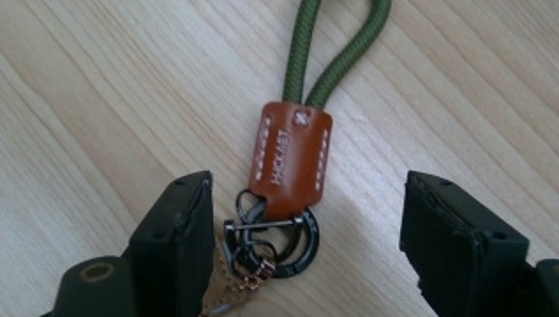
Prompt: Work out how far the surface at 408,147 is from the camera's viewpoint. I need it in millimetres.
Response: 142 mm

Prompt: How far off is the surface at 434,279 from whoever took this picture (millimetres)?
Response: 82 mm

Prompt: Report the depth value at the keychain at 291,155. I need it in millimetres.
Response: 129 mm

